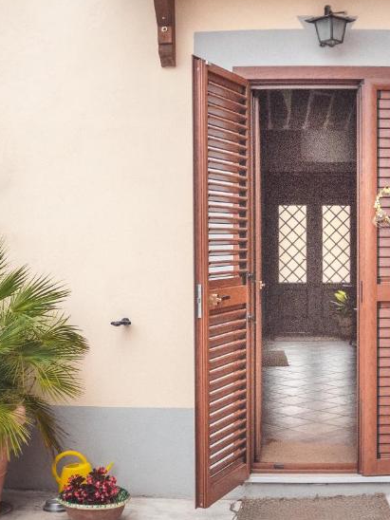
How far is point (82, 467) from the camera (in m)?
4.711
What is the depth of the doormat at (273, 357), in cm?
1019.1
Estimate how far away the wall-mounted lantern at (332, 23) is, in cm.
477.3
